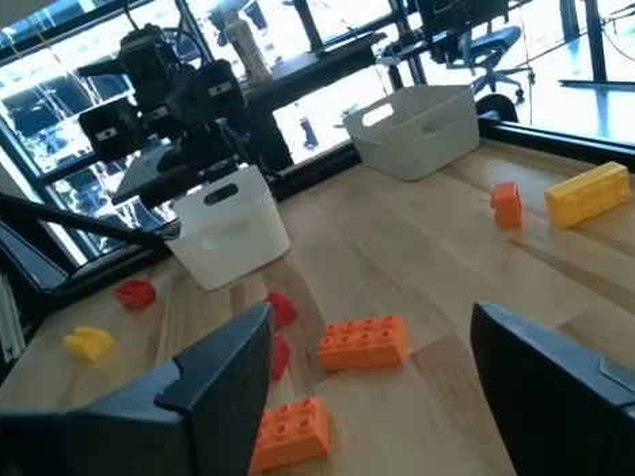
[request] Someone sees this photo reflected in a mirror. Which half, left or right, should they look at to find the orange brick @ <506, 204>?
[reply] left
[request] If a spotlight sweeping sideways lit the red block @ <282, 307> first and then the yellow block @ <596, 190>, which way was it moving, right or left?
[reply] right
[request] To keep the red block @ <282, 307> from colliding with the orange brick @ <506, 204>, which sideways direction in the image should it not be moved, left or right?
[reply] right
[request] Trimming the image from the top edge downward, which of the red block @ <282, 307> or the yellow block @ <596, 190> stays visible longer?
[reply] the red block
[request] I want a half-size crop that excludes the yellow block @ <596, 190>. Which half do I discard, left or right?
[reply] right
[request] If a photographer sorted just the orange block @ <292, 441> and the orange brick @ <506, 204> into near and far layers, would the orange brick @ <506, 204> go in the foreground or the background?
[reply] the background
